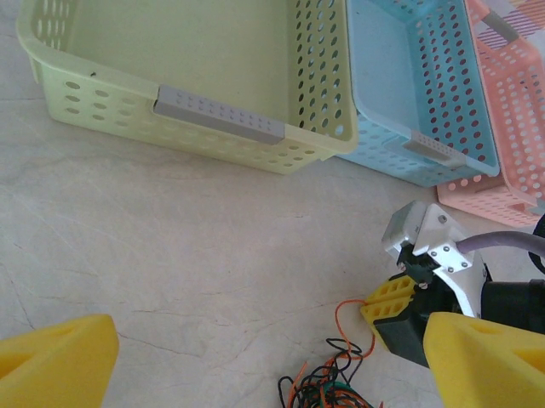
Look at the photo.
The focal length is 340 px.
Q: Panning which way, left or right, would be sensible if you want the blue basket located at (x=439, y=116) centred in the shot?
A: right
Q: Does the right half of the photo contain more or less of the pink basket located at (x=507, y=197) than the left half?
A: more
